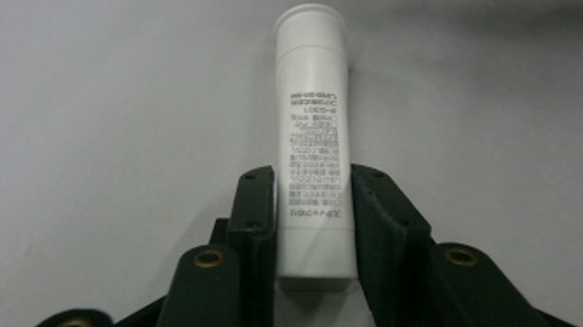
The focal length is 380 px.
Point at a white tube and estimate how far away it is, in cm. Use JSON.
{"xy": [317, 263], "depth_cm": 7.7}
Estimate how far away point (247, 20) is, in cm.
16.3
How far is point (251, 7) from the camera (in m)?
0.167
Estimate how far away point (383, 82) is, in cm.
14.3
